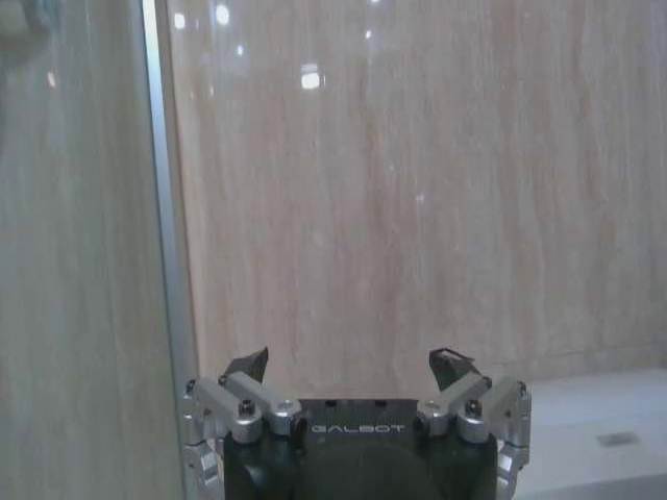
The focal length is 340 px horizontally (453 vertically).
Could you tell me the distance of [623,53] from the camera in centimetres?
56.1

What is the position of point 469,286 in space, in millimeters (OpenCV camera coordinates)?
(230, 40, 575)

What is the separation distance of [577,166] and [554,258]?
12.5cm

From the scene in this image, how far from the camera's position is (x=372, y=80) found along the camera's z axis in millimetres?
564

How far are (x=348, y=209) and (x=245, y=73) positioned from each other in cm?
24.6

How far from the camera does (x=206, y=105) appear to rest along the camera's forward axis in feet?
1.857

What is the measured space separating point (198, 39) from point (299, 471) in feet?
2.005

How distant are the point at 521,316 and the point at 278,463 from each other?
0.583m

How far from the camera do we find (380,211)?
56.9 cm

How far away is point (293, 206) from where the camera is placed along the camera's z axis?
567 mm

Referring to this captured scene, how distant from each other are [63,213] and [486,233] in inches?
29.30

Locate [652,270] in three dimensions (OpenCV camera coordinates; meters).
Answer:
(0.547, 0.018, 0.570)

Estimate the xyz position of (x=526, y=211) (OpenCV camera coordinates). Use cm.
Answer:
(32.9, -5.7, 57.2)

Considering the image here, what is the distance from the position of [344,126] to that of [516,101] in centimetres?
29.5

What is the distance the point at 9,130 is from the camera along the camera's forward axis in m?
0.594

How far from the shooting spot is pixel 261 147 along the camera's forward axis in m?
0.566

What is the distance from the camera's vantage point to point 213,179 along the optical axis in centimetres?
56.6

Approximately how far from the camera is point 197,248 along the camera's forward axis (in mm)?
567
